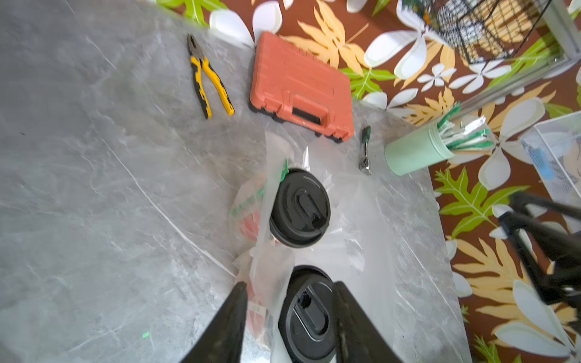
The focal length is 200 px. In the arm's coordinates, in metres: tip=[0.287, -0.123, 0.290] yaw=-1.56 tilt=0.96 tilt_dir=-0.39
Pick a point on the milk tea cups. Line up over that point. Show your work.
Milk tea cups: at (310, 317)
Where the gripper would land: (203, 276)
Gap right in the image ≈ 0.077 m
Gap up in the image ≈ -0.030 m
Image right, in the arm's axes = (cos(yaw), sin(yaw)) = (cos(-1.56), sin(-1.56)) = (0.011, -1.000)
Image up, in the arm's axes = (-sin(yaw), cos(yaw)) = (1.000, 0.011)
Move = gap right × image right + gap up × image up = 0.077 × (0.011, -1.000) + (-0.030) × (1.000, 0.011) = (-0.029, -0.077) m
Goal = tip + move = (0.287, -0.123) + (-0.029, -0.077) = (0.258, -0.200) m
Length of the move = √((-0.029)² + (-0.077)²) = 0.082 m
Already lined up (within 0.02 m)? 0.082 ≥ 0.02, so no
